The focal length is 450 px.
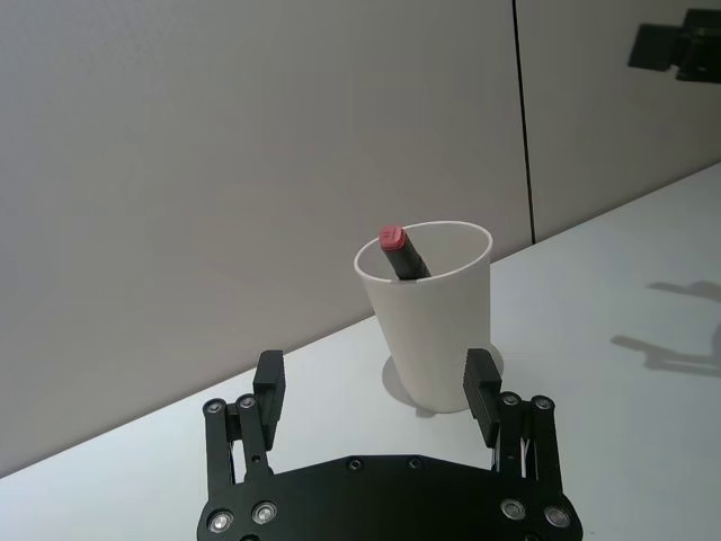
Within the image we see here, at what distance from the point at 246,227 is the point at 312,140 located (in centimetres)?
9.2

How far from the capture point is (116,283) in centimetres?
34.8

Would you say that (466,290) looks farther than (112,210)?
No

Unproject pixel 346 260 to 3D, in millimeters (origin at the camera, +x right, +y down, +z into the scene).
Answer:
(-12, -11, 423)

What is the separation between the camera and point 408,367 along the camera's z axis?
0.965 feet

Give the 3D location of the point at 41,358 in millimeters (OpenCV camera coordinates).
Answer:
(-248, 67, 342)

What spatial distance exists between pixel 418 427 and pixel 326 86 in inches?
10.78

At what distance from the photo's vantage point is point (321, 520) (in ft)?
0.335

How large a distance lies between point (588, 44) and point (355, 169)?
0.932 ft

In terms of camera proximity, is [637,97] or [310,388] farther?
[637,97]

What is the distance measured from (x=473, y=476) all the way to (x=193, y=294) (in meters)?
0.315

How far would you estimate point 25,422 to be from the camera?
352 millimetres

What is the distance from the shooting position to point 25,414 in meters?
0.350

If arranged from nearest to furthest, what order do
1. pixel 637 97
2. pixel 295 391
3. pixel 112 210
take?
pixel 112 210, pixel 295 391, pixel 637 97

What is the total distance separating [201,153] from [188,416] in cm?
21.6

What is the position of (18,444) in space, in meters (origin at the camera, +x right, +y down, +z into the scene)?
(-0.276, 0.139, 0.355)

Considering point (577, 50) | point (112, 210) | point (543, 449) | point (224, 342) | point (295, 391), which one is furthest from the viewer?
point (577, 50)

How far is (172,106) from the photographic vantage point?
1.062 feet

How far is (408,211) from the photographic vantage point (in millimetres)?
431

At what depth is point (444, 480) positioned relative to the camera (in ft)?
0.363

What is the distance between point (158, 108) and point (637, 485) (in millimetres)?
383

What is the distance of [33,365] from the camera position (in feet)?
1.121

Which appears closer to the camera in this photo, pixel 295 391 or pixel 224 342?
pixel 295 391
